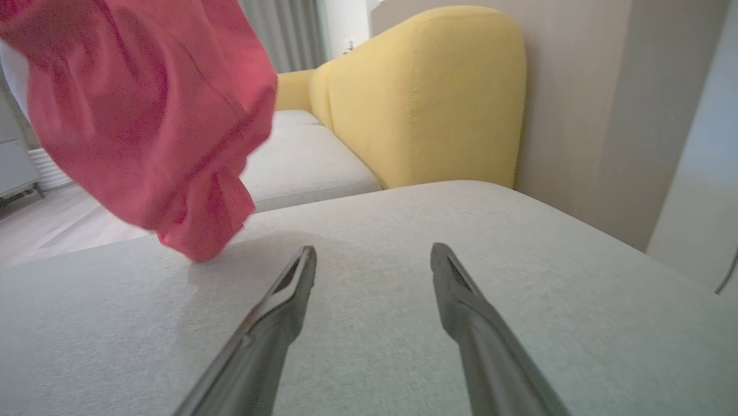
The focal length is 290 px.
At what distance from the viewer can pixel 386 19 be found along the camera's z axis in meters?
1.47

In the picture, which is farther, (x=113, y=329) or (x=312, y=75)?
(x=312, y=75)

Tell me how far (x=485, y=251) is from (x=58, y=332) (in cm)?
42.7

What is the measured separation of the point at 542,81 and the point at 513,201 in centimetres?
37.3

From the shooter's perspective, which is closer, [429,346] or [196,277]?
[429,346]

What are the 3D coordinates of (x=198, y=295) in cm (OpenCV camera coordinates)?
(-16.8, 8.5, 27.5)

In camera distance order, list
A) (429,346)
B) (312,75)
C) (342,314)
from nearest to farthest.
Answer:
(429,346)
(342,314)
(312,75)

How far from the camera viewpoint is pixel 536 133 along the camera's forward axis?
688mm

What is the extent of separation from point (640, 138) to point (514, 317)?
57.4 centimetres

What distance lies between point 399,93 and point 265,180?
377 millimetres

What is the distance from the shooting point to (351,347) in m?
0.21

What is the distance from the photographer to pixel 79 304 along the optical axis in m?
0.28

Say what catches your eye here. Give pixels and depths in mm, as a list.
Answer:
- backrest (428, 95): 620 mm

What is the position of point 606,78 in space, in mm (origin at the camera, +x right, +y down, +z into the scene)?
(421, -231, 515)

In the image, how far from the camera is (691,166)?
0.59 meters

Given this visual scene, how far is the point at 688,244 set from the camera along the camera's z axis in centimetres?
61.6

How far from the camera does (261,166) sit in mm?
827

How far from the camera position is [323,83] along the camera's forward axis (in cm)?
173.0
